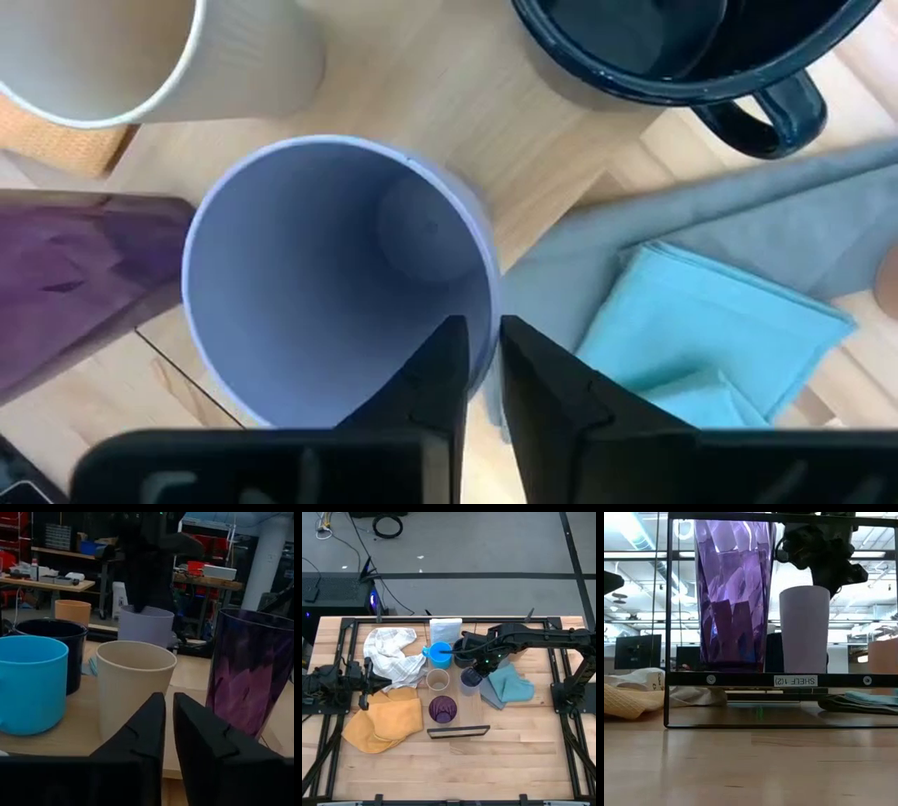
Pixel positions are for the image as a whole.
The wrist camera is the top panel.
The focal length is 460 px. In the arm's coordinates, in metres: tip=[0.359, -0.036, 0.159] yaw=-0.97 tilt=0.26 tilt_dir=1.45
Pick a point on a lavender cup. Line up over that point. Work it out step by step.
Lavender cup: pixel (337, 273)
Spot straight below the gripper: (514, 246)
Error right in the picture ≈ -0.060 m
Error up in the picture ≈ 0.000 m
Picture right, in the arm's axes = (cos(yaw), sin(yaw)) = (cos(-0.97), sin(-0.97)) = (0.565, -0.825)
Picture up, in the arm's axes = (-sin(yaw), cos(yaw)) = (0.825, 0.565)
Move = error right × picture right + error up × picture up = -0.060 × (0.565, -0.825) + 0.000 × (0.825, 0.565) = (-0.034, 0.049) m
New position = tip + move = (0.359, -0.036) + (-0.034, 0.049) = (0.325, 0.013) m
Length of the move = √((-0.034)² + 0.049²) = 0.060 m
Lined up before moving (within 0.02 m)? 0.060 ≥ 0.02, so no
